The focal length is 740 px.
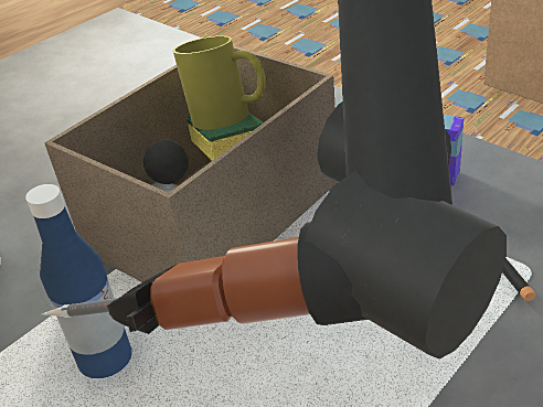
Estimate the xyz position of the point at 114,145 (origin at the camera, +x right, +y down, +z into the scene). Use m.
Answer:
(-0.198, -0.074, 0.973)

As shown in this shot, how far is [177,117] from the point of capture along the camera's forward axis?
104.8cm

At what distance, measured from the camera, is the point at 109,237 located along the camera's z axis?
3.044 ft

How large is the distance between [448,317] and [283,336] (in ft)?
1.21

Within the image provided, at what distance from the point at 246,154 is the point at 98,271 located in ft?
0.72

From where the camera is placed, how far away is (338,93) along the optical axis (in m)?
1.26

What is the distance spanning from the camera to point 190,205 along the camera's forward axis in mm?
820

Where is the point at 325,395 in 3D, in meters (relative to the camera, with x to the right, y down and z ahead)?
(0.056, 0.202, 0.774)

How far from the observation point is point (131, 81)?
1.36 m

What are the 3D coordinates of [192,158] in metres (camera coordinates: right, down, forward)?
(-0.113, -0.065, 1.101)

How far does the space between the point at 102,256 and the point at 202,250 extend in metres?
0.17

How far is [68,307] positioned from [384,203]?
287mm

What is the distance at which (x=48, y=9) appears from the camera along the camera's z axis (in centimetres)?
150.6

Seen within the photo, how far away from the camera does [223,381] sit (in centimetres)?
80.5

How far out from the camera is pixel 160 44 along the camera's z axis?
1466 mm

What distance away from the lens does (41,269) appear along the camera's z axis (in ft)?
2.47
